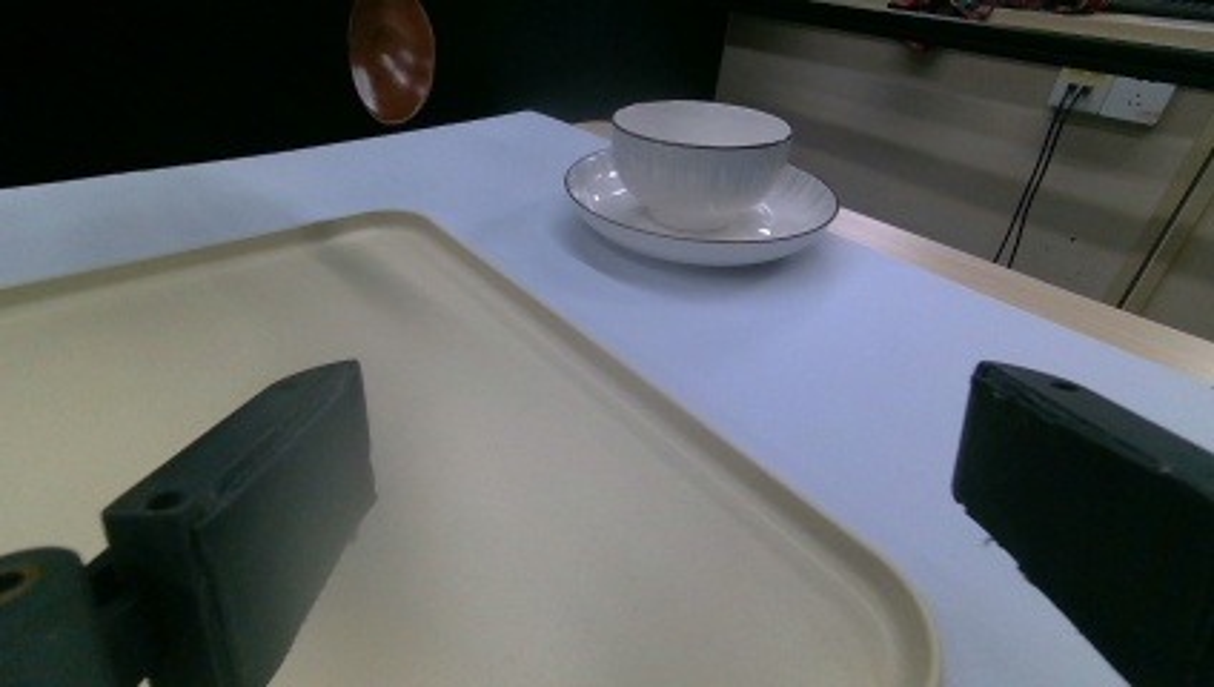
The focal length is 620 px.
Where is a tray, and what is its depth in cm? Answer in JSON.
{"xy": [582, 551], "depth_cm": 20.8}
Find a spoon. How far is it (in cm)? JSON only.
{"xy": [390, 35], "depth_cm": 28.6}
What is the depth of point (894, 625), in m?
0.19
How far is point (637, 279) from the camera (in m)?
0.37
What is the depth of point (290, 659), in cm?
17.5
